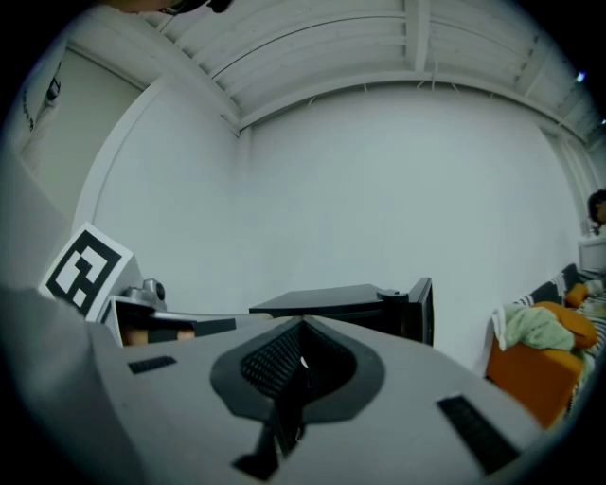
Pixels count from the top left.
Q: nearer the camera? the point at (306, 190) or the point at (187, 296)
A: point at (187, 296)
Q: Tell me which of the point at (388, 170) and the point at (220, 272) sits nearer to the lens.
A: point at (388, 170)
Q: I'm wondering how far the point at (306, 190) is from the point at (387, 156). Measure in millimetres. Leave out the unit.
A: 634
